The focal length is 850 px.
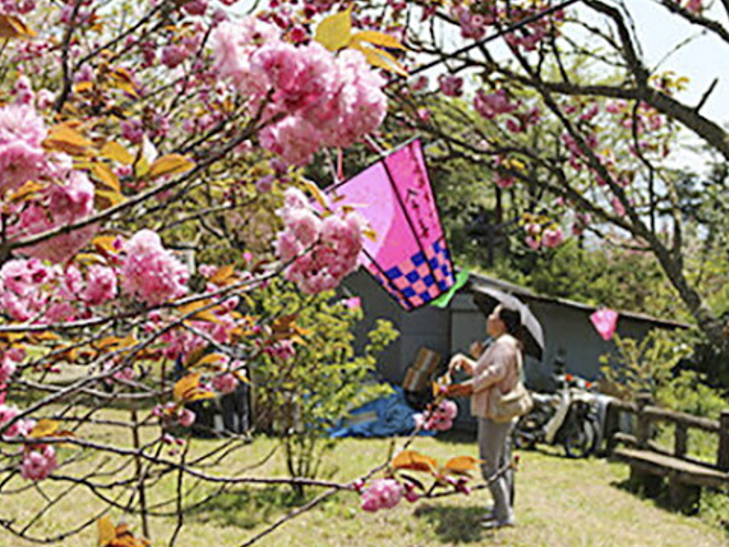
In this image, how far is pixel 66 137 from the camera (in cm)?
102

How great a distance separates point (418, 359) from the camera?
11.4 meters

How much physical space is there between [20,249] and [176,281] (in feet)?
1.94

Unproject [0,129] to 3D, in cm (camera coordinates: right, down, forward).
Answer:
(-46, -18, 103)

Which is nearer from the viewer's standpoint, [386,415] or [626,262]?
[386,415]

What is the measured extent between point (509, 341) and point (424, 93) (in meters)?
2.36

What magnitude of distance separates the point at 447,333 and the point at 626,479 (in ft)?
13.5

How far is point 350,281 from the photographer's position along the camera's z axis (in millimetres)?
11739

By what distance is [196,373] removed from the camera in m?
2.22

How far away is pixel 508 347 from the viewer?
5.51 metres

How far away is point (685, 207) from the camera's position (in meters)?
21.7

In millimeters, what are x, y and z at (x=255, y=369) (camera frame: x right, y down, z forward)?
(-928, 821, 7199)

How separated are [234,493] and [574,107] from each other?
3737 millimetres

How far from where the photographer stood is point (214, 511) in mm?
5969

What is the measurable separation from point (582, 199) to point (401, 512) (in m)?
3.25

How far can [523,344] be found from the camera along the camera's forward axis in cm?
636

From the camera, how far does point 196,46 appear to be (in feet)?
12.7

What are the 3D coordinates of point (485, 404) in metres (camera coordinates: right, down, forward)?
(0.76, 0.83, 5.51)

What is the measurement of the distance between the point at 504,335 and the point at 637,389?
17.3ft

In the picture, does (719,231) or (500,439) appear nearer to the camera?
(500,439)

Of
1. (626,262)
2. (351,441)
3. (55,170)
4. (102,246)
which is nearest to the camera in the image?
(55,170)

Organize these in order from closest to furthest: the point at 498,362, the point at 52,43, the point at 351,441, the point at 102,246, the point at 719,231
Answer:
1. the point at 102,246
2. the point at 52,43
3. the point at 498,362
4. the point at 351,441
5. the point at 719,231

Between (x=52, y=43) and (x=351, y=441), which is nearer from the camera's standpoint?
(x=52, y=43)
